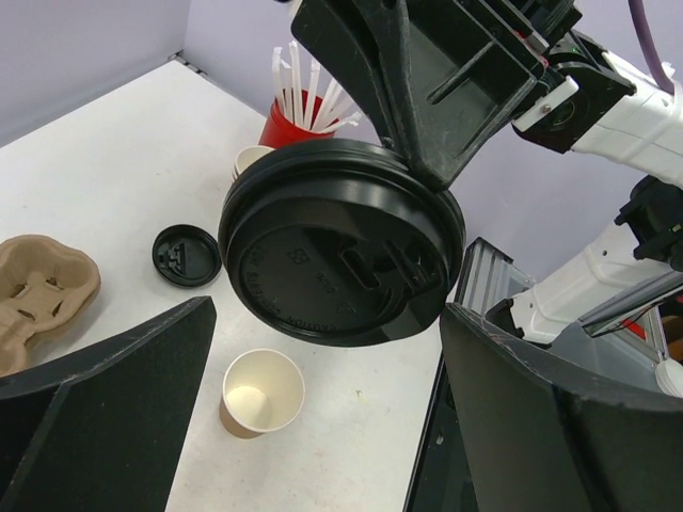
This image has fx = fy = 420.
How do the spot at pixel column 267, row 380 and the spot at pixel column 108, row 378 compare, which is closer to the camera?
spot at pixel column 108, row 378

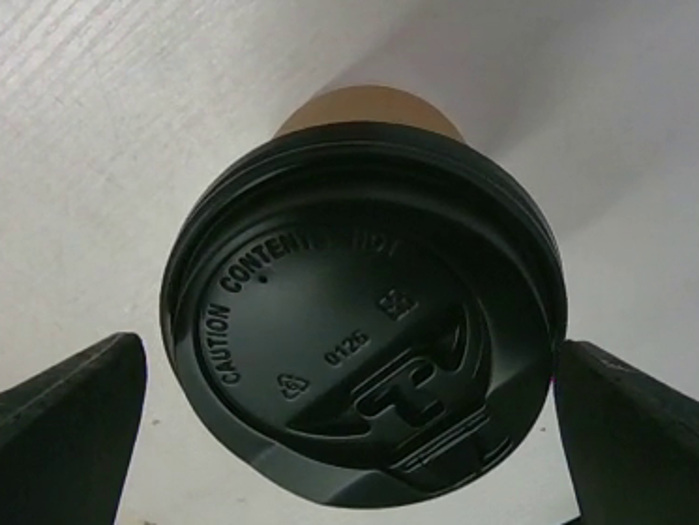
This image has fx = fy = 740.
How do the spot at pixel column 128, row 47 and the spot at pixel column 490, row 312 compare, which is closer to the camera?
spot at pixel column 490, row 312

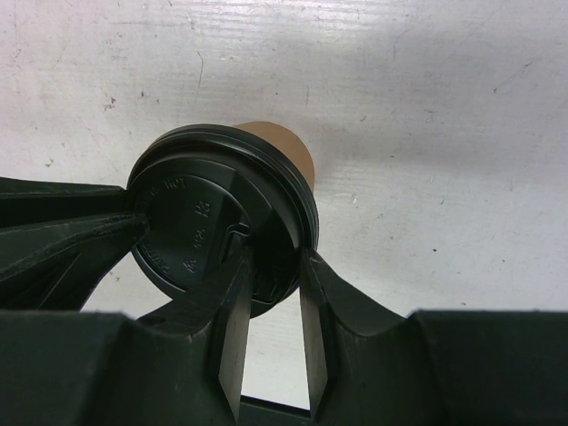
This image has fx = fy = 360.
How do the spot at pixel column 204, row 401 and the spot at pixel column 477, row 252 compare, which is closer to the camera?
spot at pixel column 204, row 401

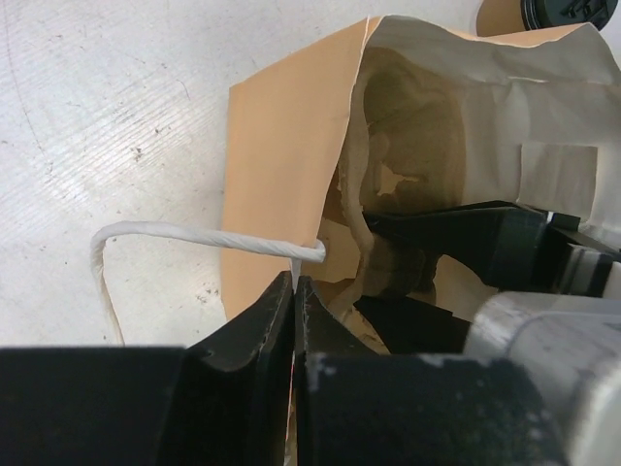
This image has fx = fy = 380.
How do the spot at pixel column 350, row 341 and the spot at pixel column 111, row 140 compare, which is closer to the camera?
spot at pixel column 350, row 341

